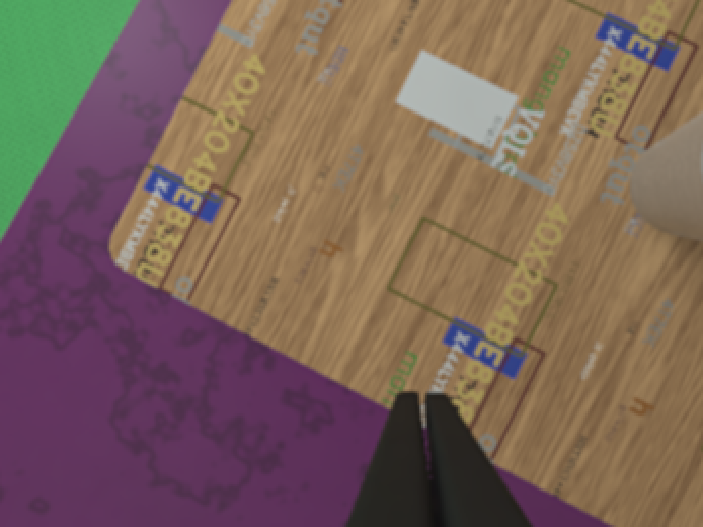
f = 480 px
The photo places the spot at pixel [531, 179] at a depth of 24.5 cm.
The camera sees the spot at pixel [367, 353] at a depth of 25.7 cm.
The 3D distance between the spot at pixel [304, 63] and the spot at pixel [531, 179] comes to 13.7 cm.
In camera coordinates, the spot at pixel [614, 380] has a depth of 24.7 cm.
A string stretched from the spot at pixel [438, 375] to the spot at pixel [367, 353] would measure 3.9 cm.
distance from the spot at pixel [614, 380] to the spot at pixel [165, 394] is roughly 23.8 cm
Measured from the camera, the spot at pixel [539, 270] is 24.7 cm away.
